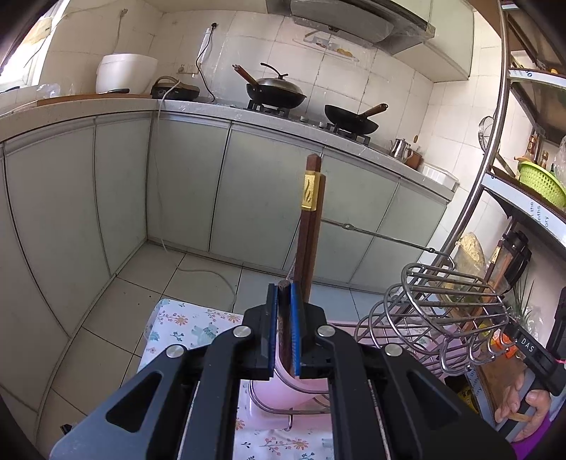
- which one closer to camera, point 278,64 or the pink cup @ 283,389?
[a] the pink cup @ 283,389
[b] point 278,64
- a
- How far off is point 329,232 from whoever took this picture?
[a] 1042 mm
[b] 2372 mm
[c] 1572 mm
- a
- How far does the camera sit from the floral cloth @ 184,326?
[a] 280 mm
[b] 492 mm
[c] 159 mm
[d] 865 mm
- a
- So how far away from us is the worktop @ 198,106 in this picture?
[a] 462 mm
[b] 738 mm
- b
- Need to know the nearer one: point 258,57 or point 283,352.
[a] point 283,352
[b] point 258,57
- a
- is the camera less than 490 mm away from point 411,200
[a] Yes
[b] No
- b
